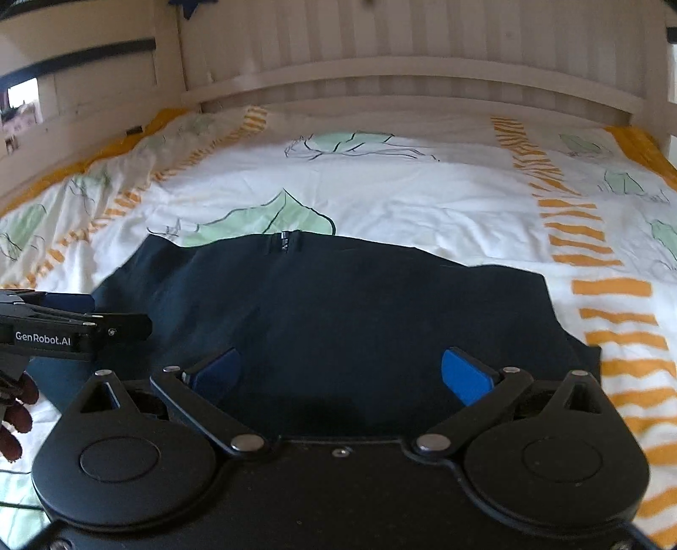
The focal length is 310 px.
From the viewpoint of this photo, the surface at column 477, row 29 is 70.4 cm away.
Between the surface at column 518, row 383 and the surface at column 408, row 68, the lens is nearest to the surface at column 518, row 383.
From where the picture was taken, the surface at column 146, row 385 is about 8.1 cm away.
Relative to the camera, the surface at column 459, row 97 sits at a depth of 85.2 cm.
